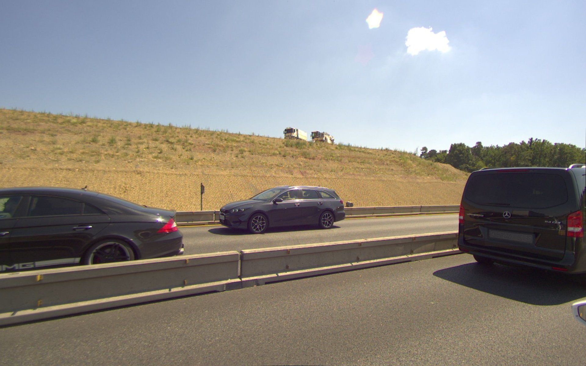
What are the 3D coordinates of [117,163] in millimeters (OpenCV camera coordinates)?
(-20381, -2444, 34411)

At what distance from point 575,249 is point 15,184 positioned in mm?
37056

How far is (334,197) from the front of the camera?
10.9m

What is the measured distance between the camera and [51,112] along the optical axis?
1710 inches

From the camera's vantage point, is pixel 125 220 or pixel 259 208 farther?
pixel 259 208

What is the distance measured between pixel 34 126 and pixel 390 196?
5104 cm

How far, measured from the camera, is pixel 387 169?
6656cm

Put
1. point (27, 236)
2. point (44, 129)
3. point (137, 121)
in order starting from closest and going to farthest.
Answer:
point (27, 236)
point (44, 129)
point (137, 121)

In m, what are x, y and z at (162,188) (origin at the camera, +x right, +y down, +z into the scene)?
(-14.50, 0.32, 32.89)

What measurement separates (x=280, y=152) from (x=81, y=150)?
98.6 feet

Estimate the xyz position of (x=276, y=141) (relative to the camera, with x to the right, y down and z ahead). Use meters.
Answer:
(-3.71, -8.46, 60.41)

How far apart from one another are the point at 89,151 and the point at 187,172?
13.6 m

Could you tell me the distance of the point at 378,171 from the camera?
188 feet

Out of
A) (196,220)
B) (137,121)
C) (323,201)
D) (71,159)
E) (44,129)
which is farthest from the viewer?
(137,121)

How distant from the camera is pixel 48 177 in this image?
2911 cm

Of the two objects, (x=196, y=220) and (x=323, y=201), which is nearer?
(x=196, y=220)

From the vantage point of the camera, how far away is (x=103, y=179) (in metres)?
31.2

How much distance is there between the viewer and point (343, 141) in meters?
72.1

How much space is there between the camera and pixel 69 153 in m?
37.0

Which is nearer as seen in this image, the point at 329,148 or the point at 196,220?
the point at 196,220

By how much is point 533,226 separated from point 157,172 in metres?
36.8

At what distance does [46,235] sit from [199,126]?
53891 millimetres

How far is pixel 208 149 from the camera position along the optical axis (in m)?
48.7
